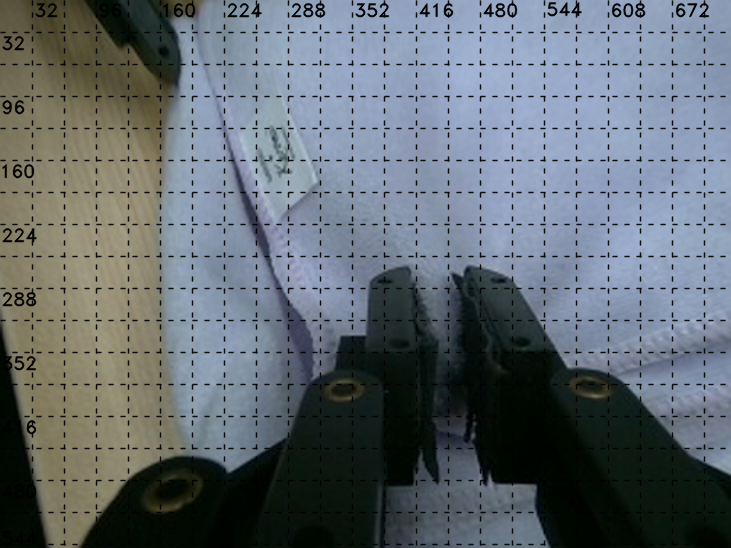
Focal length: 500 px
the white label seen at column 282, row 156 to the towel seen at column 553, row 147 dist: 10.0 cm
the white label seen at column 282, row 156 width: 2.1 cm
